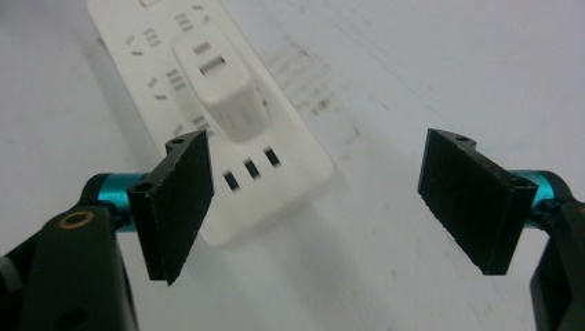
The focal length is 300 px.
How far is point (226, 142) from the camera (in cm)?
18.4
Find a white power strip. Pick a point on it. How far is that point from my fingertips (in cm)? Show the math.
Where the fingertips would meet: pixel (315, 182), depth ≈ 11.2 cm
White power strip: pixel (258, 167), depth ≈ 17.7 cm
Forward = object depth - fingertip depth = 17.7 - 11.2 = 6.5 cm
Right of the fingertips ≈ -2.9 cm
Down from the fingertips ≈ -0.5 cm
Distance = sqrt(forward^2 + right^2 + down^2) = sqrt(6.5^2 + (-2.9)^2 + (-0.5)^2) = 7.1 cm
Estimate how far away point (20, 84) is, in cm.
23.7
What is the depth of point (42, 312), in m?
0.05
